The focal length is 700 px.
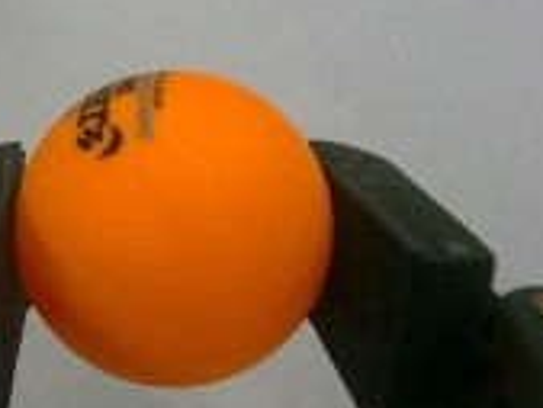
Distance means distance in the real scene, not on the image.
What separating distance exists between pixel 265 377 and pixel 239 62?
0.353 feet

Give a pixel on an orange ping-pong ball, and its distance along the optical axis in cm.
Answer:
(171, 226), 7.9 cm

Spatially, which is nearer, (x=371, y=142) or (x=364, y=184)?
(x=364, y=184)

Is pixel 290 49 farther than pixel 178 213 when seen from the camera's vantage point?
Yes

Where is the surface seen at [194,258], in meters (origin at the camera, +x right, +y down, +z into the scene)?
(-0.009, 0.006, 0.079)

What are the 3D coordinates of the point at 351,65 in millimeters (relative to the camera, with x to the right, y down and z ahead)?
(24, -43, 230)

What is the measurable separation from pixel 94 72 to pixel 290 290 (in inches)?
6.39

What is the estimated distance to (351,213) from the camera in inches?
3.68

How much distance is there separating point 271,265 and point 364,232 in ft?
0.044

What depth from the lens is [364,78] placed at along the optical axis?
227 millimetres

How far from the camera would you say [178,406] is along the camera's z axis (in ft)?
0.535

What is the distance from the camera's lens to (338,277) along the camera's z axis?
0.317 ft

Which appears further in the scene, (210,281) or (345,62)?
(345,62)

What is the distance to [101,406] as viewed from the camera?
0.161m

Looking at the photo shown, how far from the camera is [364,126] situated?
216 mm

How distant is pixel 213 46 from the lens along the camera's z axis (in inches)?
9.24

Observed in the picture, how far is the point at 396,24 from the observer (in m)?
0.242
